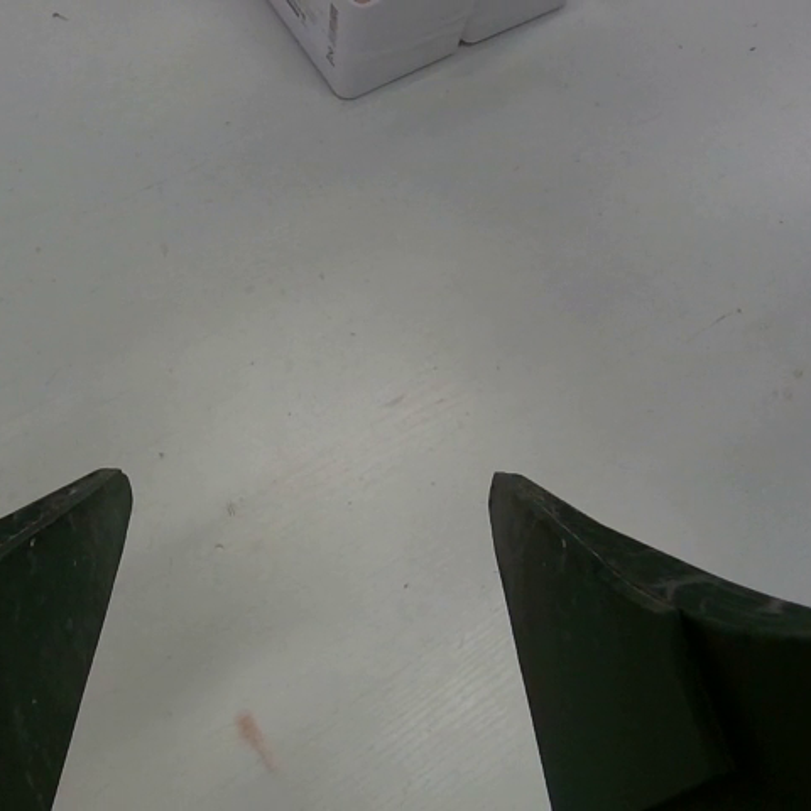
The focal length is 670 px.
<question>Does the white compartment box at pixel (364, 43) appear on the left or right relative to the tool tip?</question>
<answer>Right, I think.</answer>
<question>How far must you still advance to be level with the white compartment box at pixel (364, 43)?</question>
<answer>About 309 millimetres, forward only.</answer>
